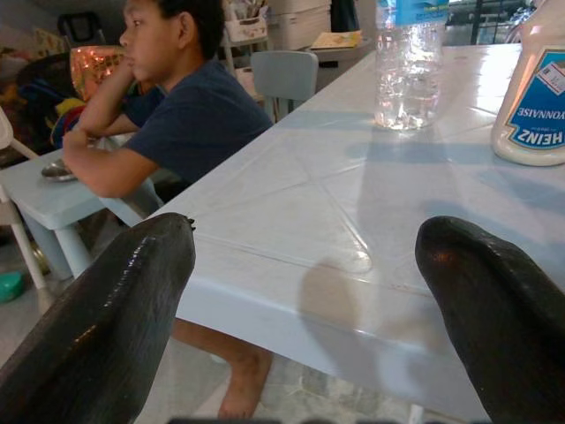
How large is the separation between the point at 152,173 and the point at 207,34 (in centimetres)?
30.3

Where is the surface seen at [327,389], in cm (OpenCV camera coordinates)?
(10.6, 43.9, 89.2)

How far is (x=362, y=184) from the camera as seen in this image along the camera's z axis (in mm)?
271

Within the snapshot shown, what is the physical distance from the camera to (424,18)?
0.306 meters

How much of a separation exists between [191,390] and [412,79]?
2.971 feet

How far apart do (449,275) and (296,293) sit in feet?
0.346

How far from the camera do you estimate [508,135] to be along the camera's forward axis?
0.268 m

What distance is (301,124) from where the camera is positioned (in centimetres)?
41.1

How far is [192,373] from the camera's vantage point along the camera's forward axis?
96.4cm

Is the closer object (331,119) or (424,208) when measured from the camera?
(424,208)

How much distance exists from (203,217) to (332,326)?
0.128 metres

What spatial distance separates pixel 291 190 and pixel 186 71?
55.1 centimetres

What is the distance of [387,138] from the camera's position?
0.346 metres

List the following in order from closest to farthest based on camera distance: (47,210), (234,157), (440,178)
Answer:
(440,178) → (234,157) → (47,210)

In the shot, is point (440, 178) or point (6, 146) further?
point (6, 146)

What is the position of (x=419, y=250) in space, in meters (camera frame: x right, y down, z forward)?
(0.037, 0.010, 0.100)

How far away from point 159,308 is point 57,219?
948 mm

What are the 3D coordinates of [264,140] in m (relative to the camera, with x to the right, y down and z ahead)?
(-0.022, -0.077, 0.379)

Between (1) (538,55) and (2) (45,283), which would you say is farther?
(2) (45,283)

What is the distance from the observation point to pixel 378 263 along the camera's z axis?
0.194m

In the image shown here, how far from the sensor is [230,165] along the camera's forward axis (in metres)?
0.328

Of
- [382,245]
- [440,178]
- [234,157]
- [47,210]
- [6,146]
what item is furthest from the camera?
[6,146]

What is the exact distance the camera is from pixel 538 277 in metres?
0.066
